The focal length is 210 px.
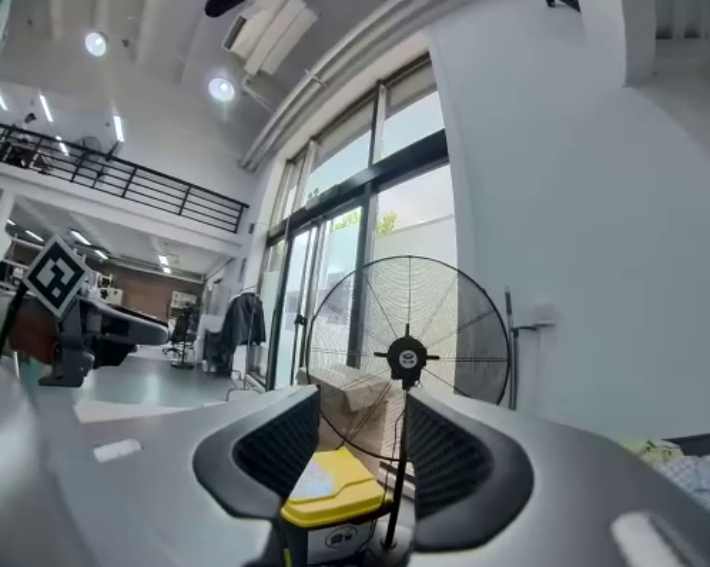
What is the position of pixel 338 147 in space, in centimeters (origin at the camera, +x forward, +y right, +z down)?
(291.7, -25.4, -203.5)

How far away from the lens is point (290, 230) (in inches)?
125.76

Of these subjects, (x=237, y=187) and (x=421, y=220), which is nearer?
(x=421, y=220)

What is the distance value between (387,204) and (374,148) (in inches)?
29.15

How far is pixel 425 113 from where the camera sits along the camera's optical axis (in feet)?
5.939

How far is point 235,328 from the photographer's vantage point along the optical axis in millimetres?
2702

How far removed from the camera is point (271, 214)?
4017 mm

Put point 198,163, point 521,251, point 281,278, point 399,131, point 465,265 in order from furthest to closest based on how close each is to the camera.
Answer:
1. point 198,163
2. point 281,278
3. point 399,131
4. point 465,265
5. point 521,251

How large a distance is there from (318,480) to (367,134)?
3217 millimetres

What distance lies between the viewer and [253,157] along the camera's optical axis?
4.421 m

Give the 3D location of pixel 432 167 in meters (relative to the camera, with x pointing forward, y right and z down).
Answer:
(1.644, 0.656, -0.991)

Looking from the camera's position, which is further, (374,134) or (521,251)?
(374,134)

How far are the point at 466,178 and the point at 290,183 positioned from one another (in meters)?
3.805

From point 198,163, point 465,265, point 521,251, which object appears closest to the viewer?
point 521,251

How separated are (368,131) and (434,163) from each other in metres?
1.348

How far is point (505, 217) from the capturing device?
0.865 m

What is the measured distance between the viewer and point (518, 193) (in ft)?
2.723

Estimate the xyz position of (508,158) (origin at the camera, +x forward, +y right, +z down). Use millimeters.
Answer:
(878, 786, -646)

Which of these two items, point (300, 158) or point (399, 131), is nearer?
point (399, 131)

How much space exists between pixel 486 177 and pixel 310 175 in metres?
3.105

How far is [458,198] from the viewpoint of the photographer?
3.476 feet

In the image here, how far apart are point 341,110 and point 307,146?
102.8 centimetres

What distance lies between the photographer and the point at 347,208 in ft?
7.682
